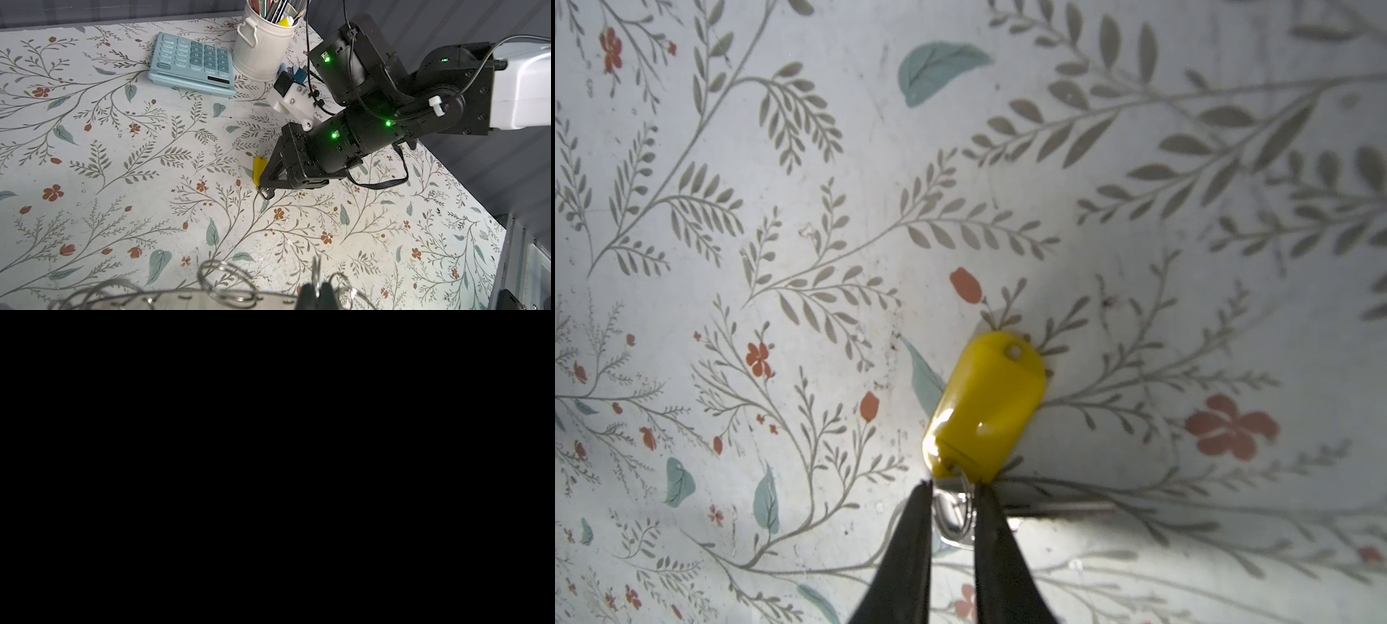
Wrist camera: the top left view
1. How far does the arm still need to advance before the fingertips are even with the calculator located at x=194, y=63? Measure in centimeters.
39.4cm.
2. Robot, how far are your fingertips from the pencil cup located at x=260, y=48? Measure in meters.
0.439m.
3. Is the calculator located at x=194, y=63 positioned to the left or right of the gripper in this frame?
Left.
